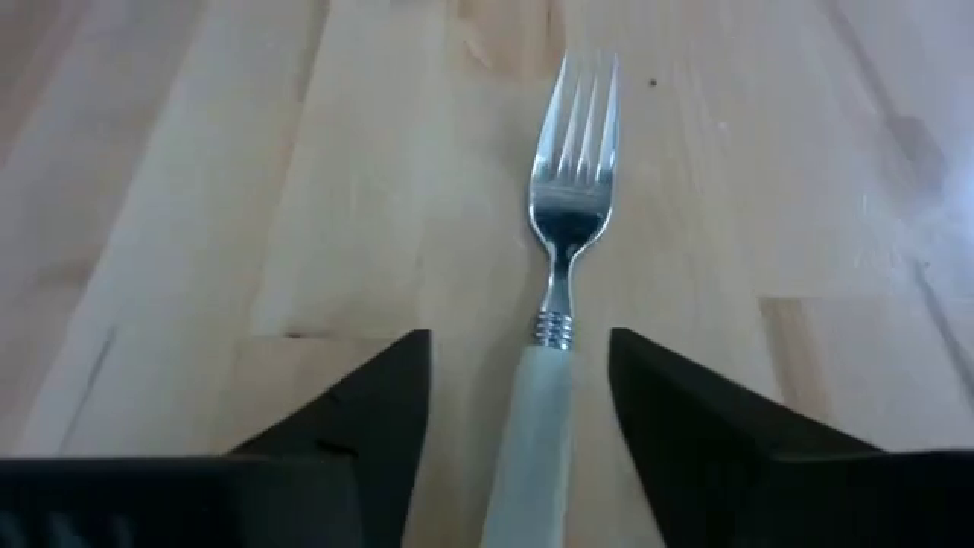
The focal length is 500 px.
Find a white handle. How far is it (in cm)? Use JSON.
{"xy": [528, 493], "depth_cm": 9.9}
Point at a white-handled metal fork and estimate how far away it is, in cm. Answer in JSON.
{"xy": [572, 174], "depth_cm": 14.4}
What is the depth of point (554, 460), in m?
0.102
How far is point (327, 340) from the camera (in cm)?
12.6
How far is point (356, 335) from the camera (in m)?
0.127
